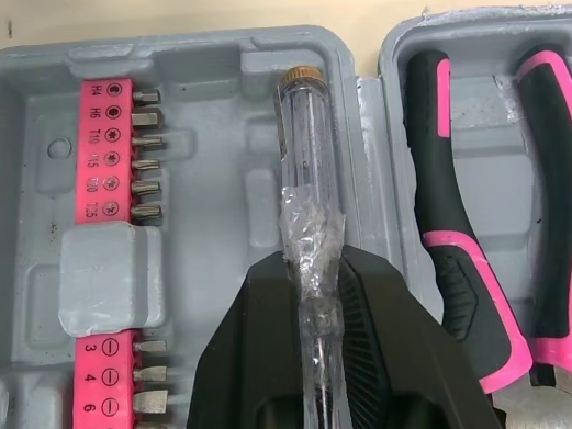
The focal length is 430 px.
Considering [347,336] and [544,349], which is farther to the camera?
[544,349]

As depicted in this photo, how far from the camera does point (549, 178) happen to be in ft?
0.435

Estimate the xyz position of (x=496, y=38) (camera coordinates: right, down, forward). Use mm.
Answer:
(67, -56, 140)

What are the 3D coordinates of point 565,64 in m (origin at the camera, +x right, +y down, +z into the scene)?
(0.084, -0.045, 0.133)

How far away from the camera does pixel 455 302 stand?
0.119m

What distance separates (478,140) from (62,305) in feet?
0.434

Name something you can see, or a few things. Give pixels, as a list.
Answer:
- clear-handled tester screwdriver (303,144)

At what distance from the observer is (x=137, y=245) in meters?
0.120

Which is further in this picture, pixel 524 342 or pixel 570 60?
pixel 570 60

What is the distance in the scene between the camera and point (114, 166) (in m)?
0.125

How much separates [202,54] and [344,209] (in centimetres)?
6.5

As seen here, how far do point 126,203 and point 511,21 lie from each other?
5.12 inches

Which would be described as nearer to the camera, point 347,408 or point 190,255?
point 347,408

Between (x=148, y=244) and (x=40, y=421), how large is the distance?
0.055 meters

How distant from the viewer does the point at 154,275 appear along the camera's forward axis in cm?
12.0

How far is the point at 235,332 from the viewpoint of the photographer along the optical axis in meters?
0.070

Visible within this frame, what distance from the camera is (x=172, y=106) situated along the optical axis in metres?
0.139

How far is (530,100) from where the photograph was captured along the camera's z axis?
0.138m
